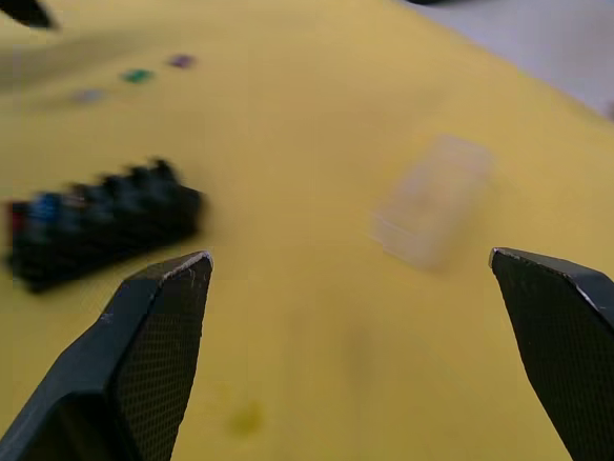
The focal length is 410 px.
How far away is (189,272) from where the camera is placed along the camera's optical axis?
3.48 inches

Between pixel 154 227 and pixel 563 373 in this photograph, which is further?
pixel 154 227

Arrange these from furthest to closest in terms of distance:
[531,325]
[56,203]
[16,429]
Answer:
1. [56,203]
2. [531,325]
3. [16,429]

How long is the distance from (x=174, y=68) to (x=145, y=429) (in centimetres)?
38.8

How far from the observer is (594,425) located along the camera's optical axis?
0.065m

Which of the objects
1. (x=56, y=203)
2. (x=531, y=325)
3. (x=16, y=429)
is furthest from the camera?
(x=56, y=203)

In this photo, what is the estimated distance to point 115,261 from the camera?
0.232 metres

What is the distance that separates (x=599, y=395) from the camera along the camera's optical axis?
63 millimetres

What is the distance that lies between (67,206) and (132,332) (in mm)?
193

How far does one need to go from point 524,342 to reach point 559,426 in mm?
18

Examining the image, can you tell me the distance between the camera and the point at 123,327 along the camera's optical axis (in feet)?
0.207

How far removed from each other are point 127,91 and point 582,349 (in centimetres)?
38.5

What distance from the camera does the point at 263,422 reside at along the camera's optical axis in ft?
0.557

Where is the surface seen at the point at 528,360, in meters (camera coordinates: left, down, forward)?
(-0.047, 0.027, 0.086)

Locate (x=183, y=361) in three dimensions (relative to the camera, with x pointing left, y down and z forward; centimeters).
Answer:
(2.4, 2.6, 8.1)

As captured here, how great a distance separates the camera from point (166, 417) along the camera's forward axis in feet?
0.234

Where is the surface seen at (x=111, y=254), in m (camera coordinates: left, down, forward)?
(0.107, 0.013, 0.229)

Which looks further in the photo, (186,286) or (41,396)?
(186,286)

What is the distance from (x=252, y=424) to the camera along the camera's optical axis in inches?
6.66

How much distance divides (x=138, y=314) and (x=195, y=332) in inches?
1.05

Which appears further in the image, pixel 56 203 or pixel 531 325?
pixel 56 203

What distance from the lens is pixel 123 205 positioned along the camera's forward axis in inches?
8.94
